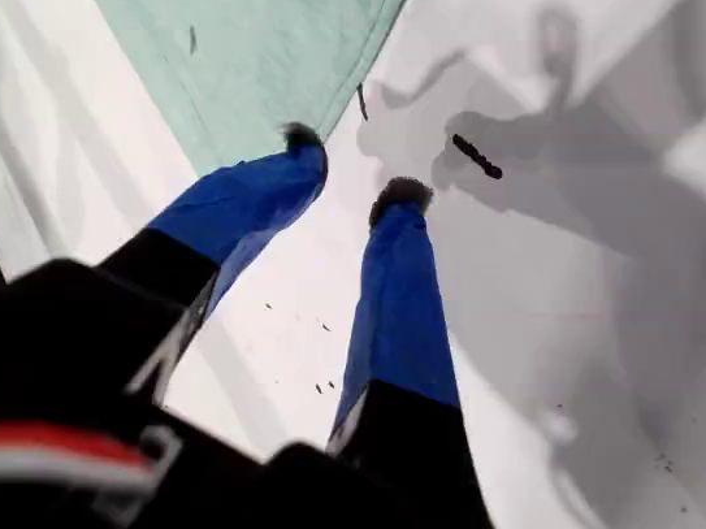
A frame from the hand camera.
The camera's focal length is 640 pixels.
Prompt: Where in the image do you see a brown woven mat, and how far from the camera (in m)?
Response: I'd need a view that shows the brown woven mat, and this one doesn't.

